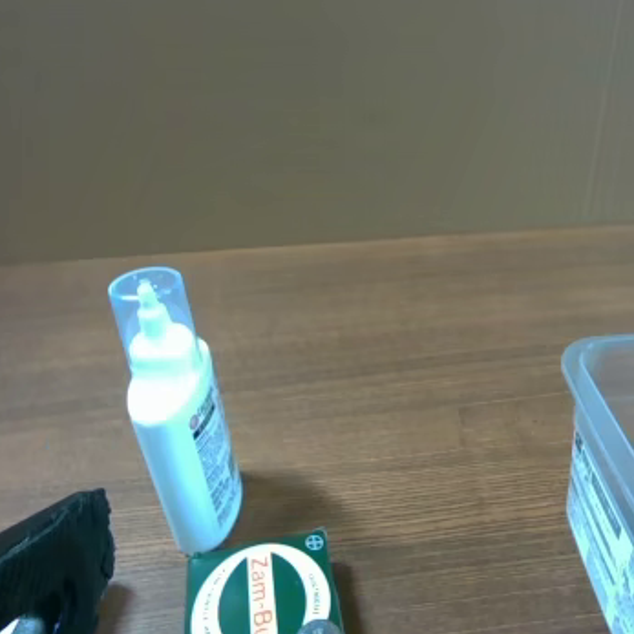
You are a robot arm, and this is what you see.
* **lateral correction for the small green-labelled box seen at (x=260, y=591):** Left.
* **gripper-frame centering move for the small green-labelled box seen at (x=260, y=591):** Left: 0.058 metres, then down: 0.138 metres.
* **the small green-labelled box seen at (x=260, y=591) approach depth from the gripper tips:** 0.097 metres.
